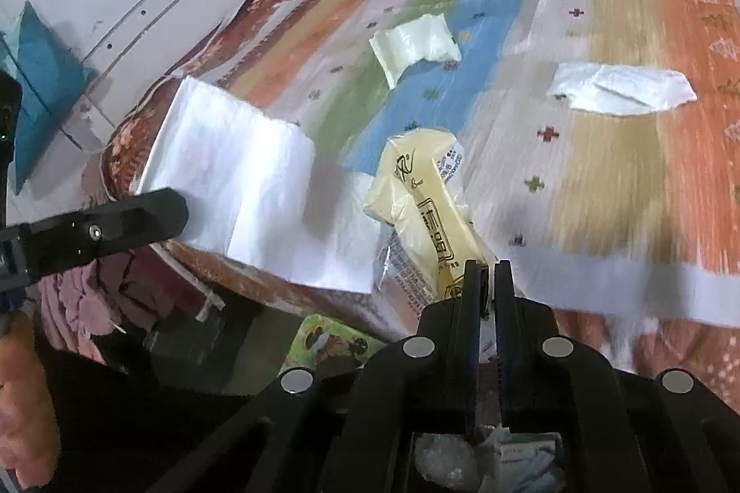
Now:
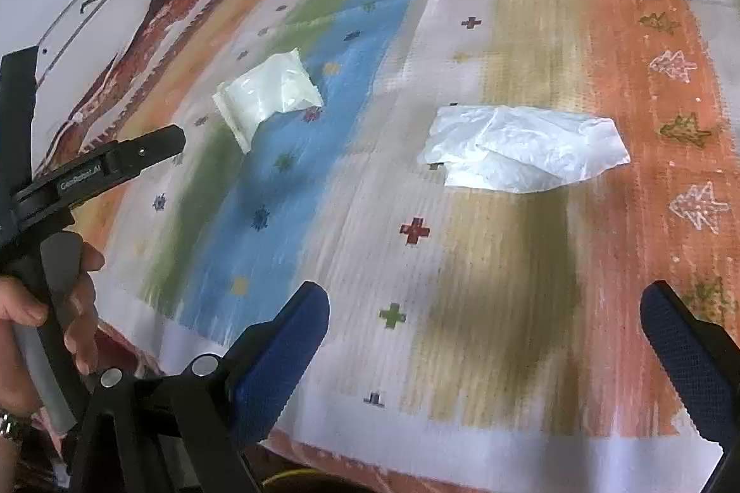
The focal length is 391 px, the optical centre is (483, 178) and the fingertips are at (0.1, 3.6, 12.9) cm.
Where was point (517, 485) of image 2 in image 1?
[628, 306]
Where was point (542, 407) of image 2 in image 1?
[646, 243]
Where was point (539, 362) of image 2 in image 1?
[643, 211]
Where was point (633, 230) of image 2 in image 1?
[701, 142]
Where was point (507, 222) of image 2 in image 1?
[614, 132]
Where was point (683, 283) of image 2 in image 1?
[737, 178]
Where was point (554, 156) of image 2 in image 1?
[646, 93]
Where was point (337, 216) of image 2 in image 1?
[483, 127]
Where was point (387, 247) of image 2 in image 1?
[527, 144]
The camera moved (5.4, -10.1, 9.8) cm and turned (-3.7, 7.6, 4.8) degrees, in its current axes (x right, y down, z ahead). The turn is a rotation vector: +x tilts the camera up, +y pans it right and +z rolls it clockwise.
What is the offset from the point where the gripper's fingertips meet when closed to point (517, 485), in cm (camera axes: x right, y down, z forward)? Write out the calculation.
In image 1: (628, 306)
Lens distortion: too large to triangulate
Depth by eye ≈ 16.2 cm
Right of the camera ≈ 1.8 cm
Down from the camera ≈ 16.6 cm
Offset = (right, down, depth) - fingertips = (1.8, 16.6, 16.2) - (0.1, 3.6, 12.9) = (1.7, 13.0, 3.3) cm
Between the fingers? no
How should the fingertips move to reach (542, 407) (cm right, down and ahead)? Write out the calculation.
In image 1: (646, 243)
Lens distortion: too large to triangulate
Depth by eye ≈ 18.0 cm
Right of the camera ≈ 3.1 cm
Down from the camera ≈ 12.2 cm
Offset = (right, down, depth) - fingertips = (3.1, 12.2, 18.0) - (0.1, 3.6, 12.9) = (3.0, 8.6, 5.1) cm
Between the fingers? no
